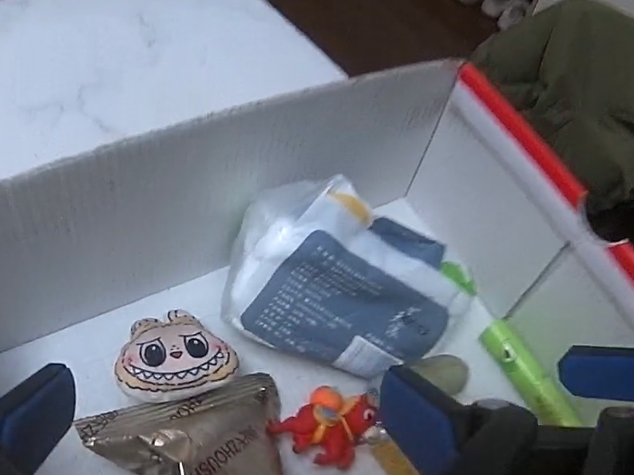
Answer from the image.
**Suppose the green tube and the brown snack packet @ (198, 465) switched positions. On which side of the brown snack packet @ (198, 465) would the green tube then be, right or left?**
left

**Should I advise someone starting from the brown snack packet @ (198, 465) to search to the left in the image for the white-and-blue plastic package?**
no

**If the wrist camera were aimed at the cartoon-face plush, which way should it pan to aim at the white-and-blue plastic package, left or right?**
right

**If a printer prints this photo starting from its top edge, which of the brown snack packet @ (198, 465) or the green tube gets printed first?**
the green tube

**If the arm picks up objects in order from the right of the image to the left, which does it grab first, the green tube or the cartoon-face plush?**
the green tube

